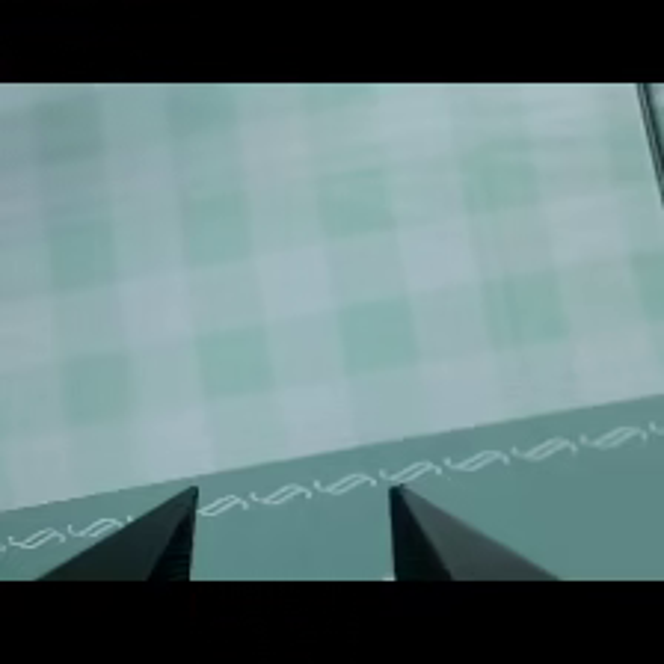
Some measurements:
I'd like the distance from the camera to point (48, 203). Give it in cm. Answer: Approximately 40.4 cm.
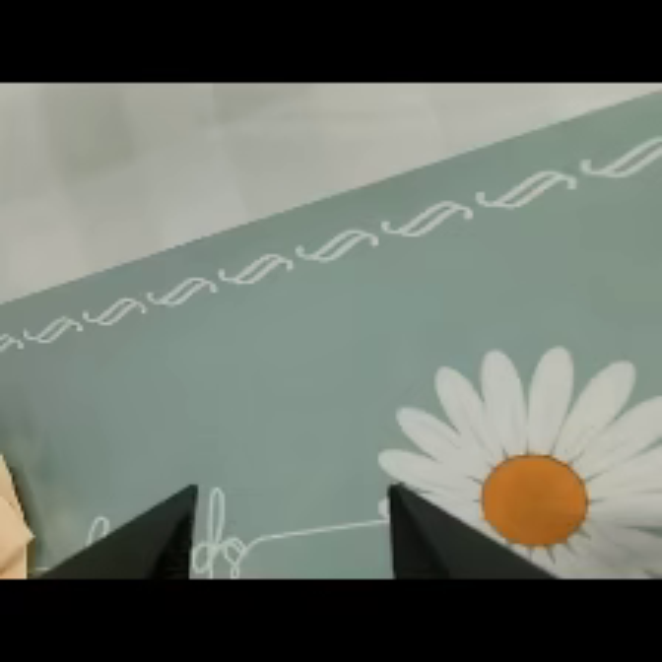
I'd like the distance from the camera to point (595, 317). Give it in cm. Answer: Approximately 23.9 cm.
